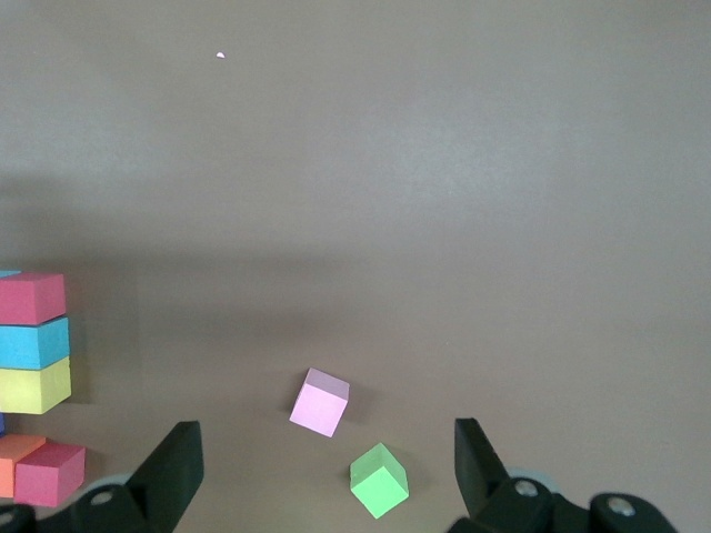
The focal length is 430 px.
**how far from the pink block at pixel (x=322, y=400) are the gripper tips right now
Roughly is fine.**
About 44 cm.

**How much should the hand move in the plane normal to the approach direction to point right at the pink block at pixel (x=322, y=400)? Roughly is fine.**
3 cm left, 17 cm down.

